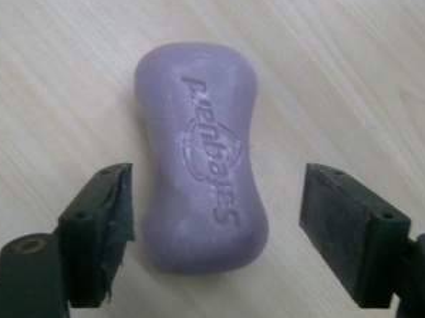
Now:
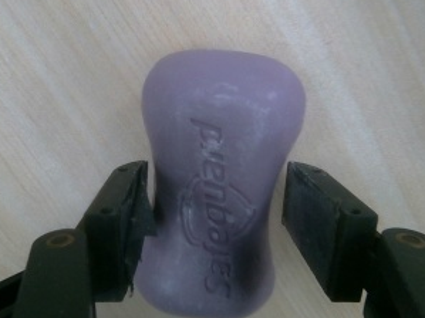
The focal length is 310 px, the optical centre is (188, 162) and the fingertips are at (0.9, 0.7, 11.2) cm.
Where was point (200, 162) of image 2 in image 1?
[193, 109]
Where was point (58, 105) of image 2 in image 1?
[52, 110]
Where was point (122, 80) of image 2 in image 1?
[109, 85]
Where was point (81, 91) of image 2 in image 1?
[73, 97]
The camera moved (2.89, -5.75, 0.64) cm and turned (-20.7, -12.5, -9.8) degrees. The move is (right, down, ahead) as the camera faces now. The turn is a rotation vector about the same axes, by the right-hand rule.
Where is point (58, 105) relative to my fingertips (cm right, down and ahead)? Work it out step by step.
Same point in image 1: (52, 110)
Lens distortion: small
With the camera's turn undone = (52, 110) rotated by (20.7, 12.5, 9.8) degrees = (135, -30)
Parallax in y = -30 - 105 = -135 px
Pixels from centre = -30 - 162 = -192 px
Depth = (focal length × move down - pixels from centre × move ahead) / parallax = (310 × (-5.75) - (-192) × 0.64) / (-135) = (-1782.5 - (-122.88)) / (-135) = -1659.62 / (-135) = 12.3 cm
Right of the camera = (x - centre x) × depth / focal length = (58 - 188) × 12.3 / 310 = -5.2 cm
Down from the camera = (y - centre y) × depth / focal length = (105 - 162) × 12.3 / 310 = -2.3 cm
From the fingertips = (right, down, depth) - fingertips = (-5.2, -2.3, 12.3) - (0.9, 0.7, 11.2) = (-6.1, -3.0, 1.1) cm
Would closing now pinch that exact spot? no
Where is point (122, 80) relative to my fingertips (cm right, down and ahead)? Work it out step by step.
Same point in image 1: (109, 85)
Lens distortion: small
With the camera's turn undone = (109, 85) rotated by (20.7, 12.5, 9.8) degrees = (198, -57)
Parallax in y = -57 - 80 = -137 px
Pixels from centre = -57 - 162 = -219 px
Depth = (focal length × move down - pixels from centre × move ahead) / parallax = (310 × (-5.75) - (-219) × 0.64) / (-137) = (-1782.5 - (-140.16)) / (-137) = -1642.34 / (-137) = 12.0 cm
Right of the camera = (x - centre x) × depth / focal length = (122 - 188) × 12.0 / 310 = -2.6 cm
Down from the camera = (y - centre y) × depth / focal length = (80 - 162) × 12.0 / 310 = -3.2 cm
From the fingertips = (right, down, depth) - fingertips = (-2.6, -3.2, 12.0) - (0.9, 0.7, 11.2) = (-3.5, -3.9, 0.8) cm
Would closing now pinch that exact spot? no
